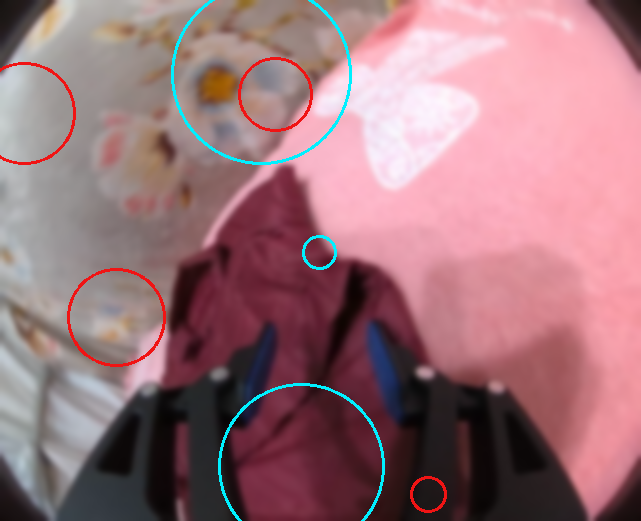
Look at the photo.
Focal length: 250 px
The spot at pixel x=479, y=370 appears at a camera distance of 82 mm.
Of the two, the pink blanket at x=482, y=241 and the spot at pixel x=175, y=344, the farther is the spot at pixel x=175, y=344.
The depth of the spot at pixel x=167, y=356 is 430 mm.
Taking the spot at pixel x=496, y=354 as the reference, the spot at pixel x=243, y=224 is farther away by 193 mm.
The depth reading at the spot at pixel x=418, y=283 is 124 mm.
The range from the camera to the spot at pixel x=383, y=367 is 89 mm.
